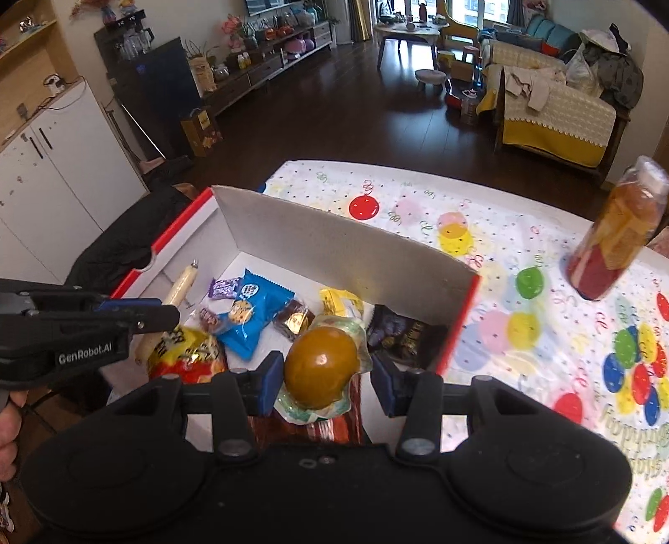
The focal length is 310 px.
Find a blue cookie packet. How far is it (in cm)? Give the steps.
Pixel: (251, 310)
Edges: (232, 350), (270, 281)
Size in pixels = √((270 - 232)² + (350 - 281)²) = 79 px
True size ≈ 8.2 cm
Distance from the camera = focal length × true size / size in pixels = 310 × 8.2 / 79 = 32.2 cm
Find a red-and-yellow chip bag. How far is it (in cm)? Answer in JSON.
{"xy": [188, 356], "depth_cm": 25.3}
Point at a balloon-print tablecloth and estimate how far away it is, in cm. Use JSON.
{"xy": [523, 335], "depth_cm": 28.2}
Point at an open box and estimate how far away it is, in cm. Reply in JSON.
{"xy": [347, 247], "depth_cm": 27.7}
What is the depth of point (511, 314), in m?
0.30
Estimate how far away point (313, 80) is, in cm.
260.6
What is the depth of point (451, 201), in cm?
40.1
